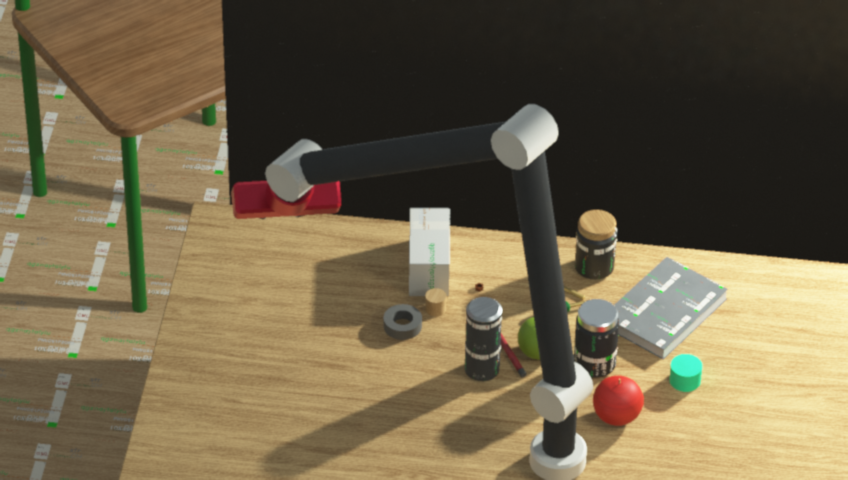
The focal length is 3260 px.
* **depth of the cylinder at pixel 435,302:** 5.0 m
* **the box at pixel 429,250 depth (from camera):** 5.0 m
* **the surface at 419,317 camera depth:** 5.0 m
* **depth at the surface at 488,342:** 4.8 m
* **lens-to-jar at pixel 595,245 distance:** 5.0 m
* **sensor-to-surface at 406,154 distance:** 4.5 m
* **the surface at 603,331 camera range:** 4.8 m
